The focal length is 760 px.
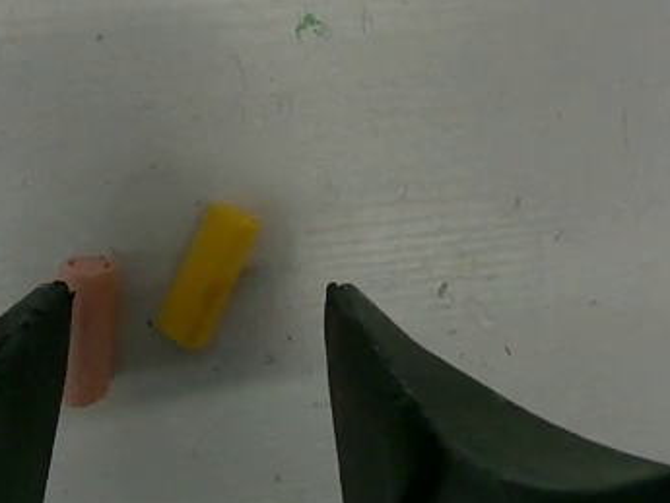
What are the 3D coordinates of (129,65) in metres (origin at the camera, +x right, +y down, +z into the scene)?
(-0.044, -0.040, 0.155)

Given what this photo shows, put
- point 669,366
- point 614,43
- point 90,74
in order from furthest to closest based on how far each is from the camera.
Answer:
point 669,366
point 614,43
point 90,74

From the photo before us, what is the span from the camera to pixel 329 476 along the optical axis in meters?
0.191

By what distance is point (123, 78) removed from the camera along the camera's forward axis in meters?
0.155

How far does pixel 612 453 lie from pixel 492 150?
0.107 meters

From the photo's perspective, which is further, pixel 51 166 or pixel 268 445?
pixel 268 445

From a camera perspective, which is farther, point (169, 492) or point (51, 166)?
point (169, 492)

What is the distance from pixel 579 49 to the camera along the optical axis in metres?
0.178

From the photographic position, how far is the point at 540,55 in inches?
6.94

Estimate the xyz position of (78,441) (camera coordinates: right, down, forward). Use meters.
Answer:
(-0.059, 0.044, 0.174)

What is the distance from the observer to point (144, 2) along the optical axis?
152 millimetres

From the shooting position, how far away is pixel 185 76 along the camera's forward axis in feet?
0.519

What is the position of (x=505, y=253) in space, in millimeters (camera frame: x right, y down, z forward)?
(40, 0, 187)

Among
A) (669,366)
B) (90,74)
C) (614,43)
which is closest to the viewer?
(90,74)

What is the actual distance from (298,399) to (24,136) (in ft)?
0.286

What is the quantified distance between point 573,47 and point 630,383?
87mm

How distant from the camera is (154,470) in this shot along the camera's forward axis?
18.0 centimetres

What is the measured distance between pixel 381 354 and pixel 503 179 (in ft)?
0.275

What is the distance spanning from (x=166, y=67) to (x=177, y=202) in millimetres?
30

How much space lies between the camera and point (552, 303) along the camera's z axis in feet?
0.634

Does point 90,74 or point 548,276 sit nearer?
point 90,74

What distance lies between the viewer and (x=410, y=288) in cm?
18.3
